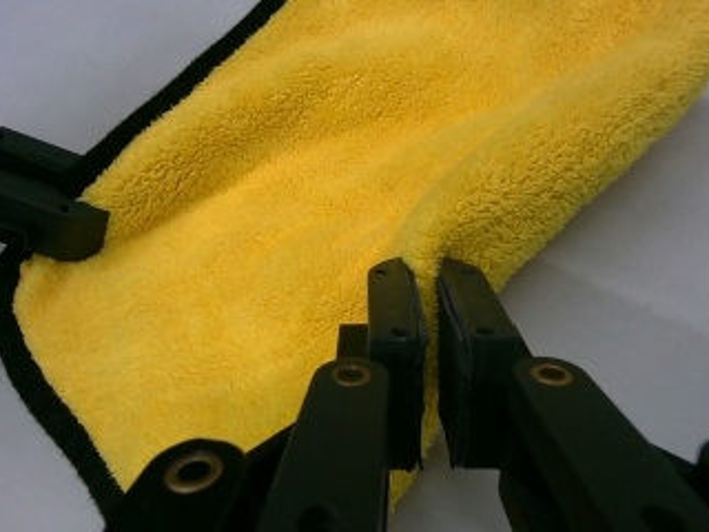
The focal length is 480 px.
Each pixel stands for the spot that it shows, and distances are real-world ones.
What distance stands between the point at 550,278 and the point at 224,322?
0.296ft

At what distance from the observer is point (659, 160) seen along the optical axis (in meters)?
0.136

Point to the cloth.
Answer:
[426, 287]

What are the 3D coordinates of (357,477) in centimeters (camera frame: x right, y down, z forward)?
(0.0, 2.2, 5.0)

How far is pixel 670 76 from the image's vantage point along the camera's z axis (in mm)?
102

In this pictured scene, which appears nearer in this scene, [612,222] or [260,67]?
[612,222]

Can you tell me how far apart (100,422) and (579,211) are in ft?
0.470

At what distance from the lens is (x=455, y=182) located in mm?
107

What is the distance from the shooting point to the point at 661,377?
111 millimetres

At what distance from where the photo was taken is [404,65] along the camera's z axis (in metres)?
0.160

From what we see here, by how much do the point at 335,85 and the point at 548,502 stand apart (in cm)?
14.2

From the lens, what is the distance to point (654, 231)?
127mm

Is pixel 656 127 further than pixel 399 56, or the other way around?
pixel 399 56

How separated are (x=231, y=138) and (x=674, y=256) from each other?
14.0 cm

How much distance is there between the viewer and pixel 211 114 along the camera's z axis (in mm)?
165

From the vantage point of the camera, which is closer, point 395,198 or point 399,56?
point 395,198

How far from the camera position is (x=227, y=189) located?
0.550 ft

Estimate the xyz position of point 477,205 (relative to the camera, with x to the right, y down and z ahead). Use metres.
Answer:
(0.026, -0.013, 0.102)
